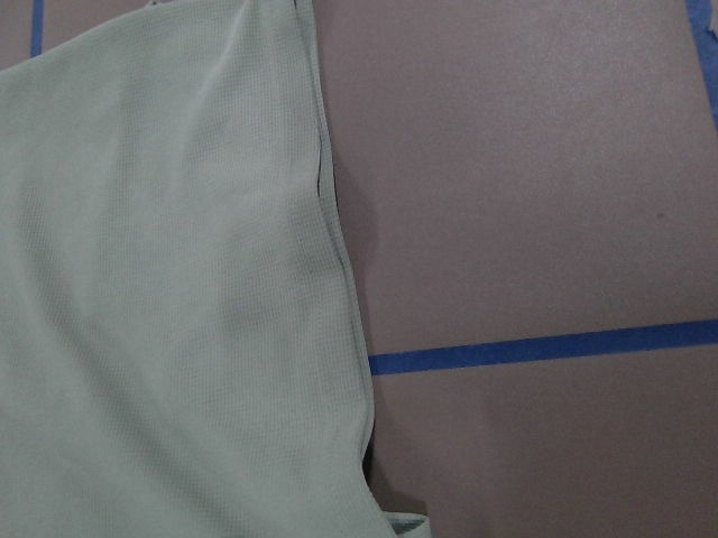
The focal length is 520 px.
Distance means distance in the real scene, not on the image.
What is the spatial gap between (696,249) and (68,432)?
32.9 cm

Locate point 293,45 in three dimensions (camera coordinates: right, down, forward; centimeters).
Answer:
(-3.9, -12.9, 30.1)

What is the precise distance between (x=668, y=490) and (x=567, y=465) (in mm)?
38

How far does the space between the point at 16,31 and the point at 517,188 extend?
0.38m

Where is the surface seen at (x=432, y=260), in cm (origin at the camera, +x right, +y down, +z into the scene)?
(3.5, -0.3, 25.3)

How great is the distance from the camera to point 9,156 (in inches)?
14.06

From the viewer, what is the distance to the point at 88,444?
0.936ft

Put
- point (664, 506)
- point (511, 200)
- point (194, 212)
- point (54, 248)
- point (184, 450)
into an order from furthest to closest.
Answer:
point (54, 248) > point (194, 212) > point (184, 450) > point (511, 200) > point (664, 506)

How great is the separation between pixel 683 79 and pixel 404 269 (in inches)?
6.02

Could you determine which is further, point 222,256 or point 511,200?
point 222,256

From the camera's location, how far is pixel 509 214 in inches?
9.70

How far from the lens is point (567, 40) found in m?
0.25

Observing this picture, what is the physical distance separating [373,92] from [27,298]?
249 mm

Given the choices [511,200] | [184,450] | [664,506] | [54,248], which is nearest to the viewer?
[664,506]

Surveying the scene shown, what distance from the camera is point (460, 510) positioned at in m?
0.23

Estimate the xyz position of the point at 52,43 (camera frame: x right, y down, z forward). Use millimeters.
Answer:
(-218, -159, 365)

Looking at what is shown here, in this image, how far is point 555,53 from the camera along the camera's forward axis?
0.25 meters

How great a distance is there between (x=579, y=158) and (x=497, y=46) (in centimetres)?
7.3

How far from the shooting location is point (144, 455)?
10.81 inches

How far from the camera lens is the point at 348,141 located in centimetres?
27.9

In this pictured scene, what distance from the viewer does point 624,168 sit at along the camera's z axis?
23.4 cm

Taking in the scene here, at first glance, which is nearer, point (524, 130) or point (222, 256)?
point (524, 130)

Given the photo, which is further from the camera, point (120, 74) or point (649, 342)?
point (120, 74)
